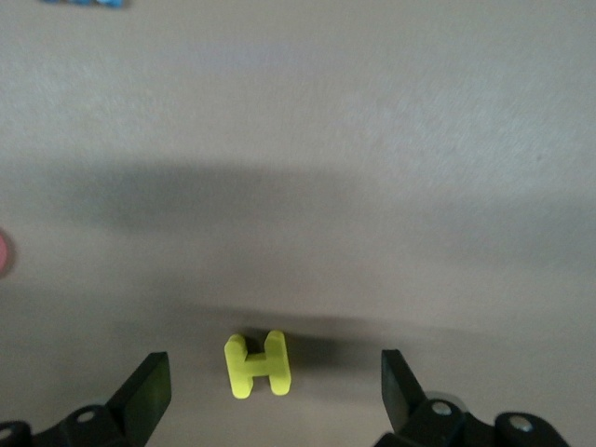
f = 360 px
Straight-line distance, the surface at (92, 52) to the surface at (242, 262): 5 inches.
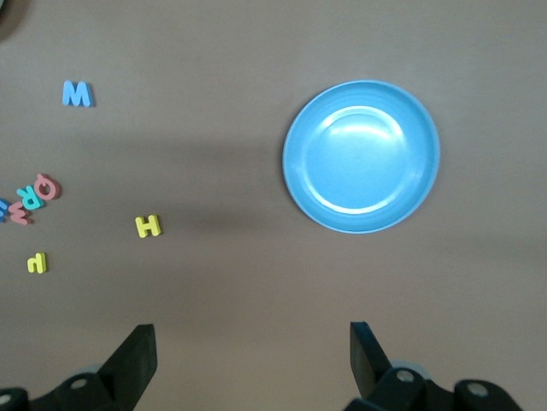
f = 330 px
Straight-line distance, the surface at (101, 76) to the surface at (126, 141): 4 inches.
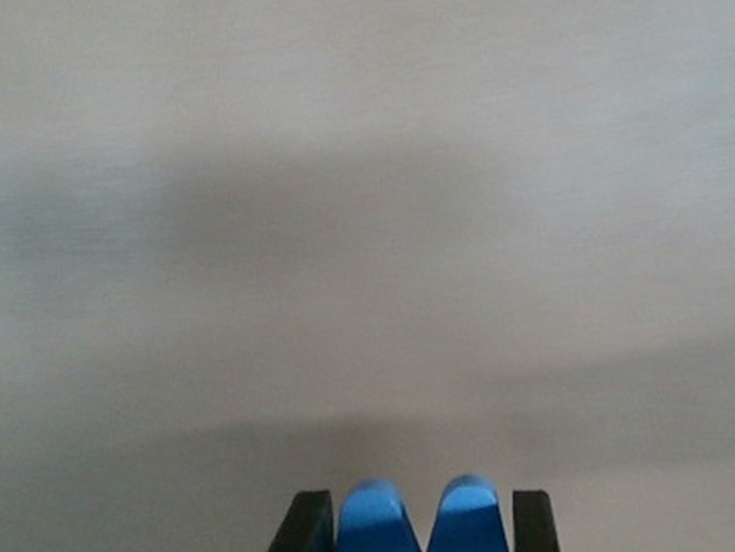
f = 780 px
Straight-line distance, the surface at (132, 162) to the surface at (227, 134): 1 inch.
